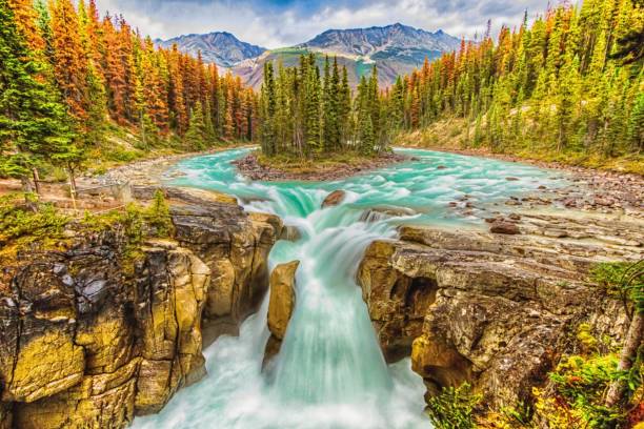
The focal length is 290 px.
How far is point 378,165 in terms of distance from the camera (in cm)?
4656

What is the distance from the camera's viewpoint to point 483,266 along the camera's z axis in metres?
9.28

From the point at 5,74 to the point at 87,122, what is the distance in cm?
2674

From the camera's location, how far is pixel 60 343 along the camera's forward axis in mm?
8859

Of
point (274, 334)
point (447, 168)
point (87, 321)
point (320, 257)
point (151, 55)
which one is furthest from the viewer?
point (151, 55)

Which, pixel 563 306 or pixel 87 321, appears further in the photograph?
pixel 87 321

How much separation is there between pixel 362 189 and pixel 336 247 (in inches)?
542

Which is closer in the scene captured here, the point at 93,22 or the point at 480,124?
the point at 93,22

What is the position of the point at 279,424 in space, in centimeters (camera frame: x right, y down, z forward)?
(-152, 750, 1027)

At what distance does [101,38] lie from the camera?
51.7m

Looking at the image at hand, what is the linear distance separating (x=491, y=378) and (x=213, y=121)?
277 ft

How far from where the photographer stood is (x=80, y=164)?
567 inches

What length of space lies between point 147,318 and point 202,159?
1773 inches

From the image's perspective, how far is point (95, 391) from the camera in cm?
938

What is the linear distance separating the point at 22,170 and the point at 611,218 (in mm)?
29005

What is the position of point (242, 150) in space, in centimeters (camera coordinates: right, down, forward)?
(-1914, -1534, 6919)

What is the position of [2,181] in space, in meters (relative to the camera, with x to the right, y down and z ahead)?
(-18.70, -1.94, 16.81)

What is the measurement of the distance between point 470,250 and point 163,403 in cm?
1309

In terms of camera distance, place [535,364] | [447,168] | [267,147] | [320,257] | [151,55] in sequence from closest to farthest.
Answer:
[535,364]
[320,257]
[447,168]
[267,147]
[151,55]

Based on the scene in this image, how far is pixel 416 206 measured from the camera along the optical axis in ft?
69.6

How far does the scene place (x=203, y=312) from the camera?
13.0 m

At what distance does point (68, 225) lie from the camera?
10.0m

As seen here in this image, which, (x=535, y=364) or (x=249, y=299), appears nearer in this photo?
(x=535, y=364)
